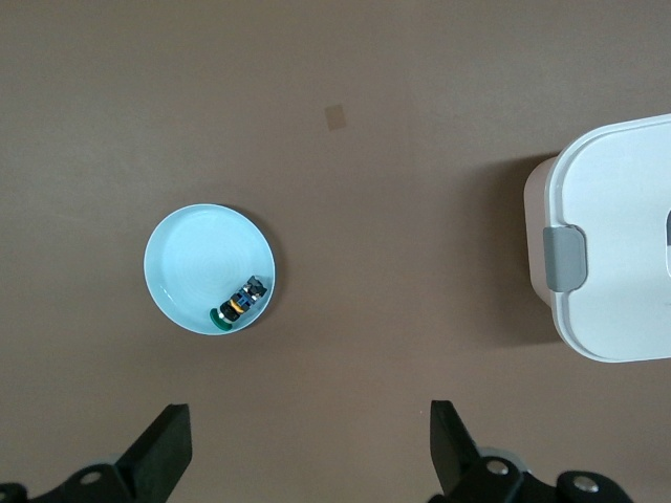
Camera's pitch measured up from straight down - 10°
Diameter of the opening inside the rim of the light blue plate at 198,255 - 17 centimeters
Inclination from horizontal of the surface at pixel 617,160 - 4°
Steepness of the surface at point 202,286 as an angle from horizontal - 1°
